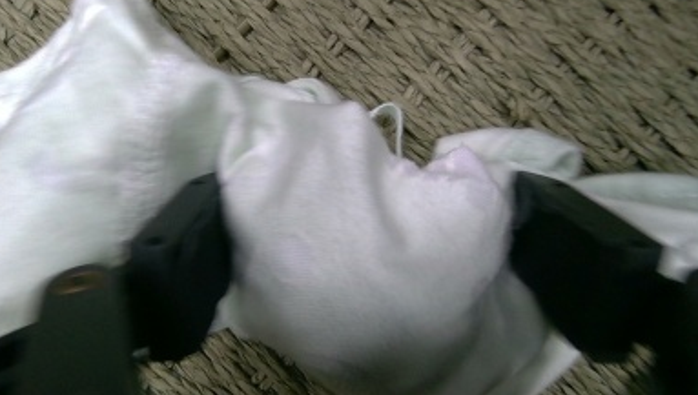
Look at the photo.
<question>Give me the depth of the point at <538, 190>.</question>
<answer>8.3 centimeters.</answer>
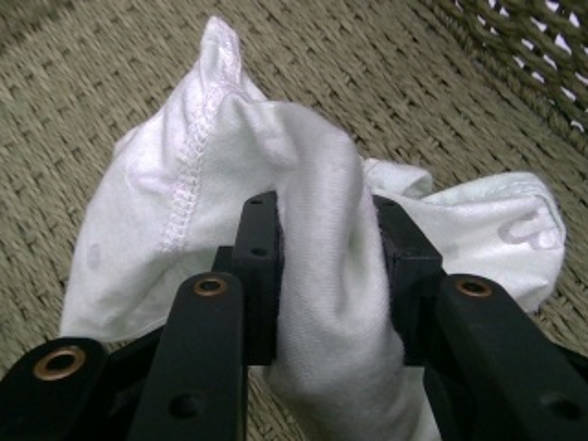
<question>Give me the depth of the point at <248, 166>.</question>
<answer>11.3 centimeters.</answer>
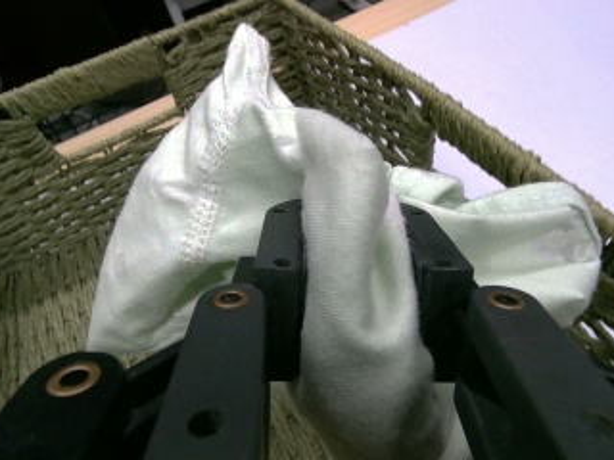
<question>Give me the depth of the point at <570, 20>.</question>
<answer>37.6 centimeters.</answer>
